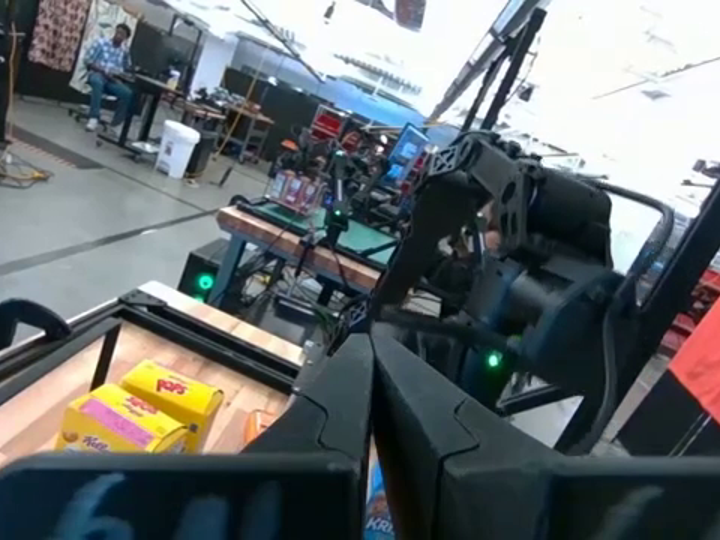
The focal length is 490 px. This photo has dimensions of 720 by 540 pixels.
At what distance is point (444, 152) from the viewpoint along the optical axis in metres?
0.582

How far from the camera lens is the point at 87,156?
16.468 ft

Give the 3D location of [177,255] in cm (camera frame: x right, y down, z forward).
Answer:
(-137.9, -10.7, 359.2)

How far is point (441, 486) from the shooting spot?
6.1cm

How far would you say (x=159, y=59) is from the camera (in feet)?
17.166

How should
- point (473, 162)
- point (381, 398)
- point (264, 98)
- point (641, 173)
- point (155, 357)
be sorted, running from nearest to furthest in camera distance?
point (381, 398)
point (473, 162)
point (155, 357)
point (641, 173)
point (264, 98)

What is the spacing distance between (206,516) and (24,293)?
2.807 m

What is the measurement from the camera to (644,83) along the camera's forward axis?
4516 mm

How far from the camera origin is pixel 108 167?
5.004 meters

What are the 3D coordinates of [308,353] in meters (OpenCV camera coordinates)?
(-0.096, 0.154, 0.893)

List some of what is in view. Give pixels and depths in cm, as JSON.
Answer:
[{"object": "yellow boxes", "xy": [140, 417], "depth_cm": 32.1}]

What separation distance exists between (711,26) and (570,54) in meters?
1.037

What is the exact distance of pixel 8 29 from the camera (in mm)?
3598

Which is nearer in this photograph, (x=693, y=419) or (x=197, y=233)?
(x=693, y=419)

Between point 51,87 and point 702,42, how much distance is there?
6373 millimetres

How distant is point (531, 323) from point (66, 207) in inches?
159.32

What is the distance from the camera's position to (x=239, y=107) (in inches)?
212.44

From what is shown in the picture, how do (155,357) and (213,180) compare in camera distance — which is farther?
(213,180)
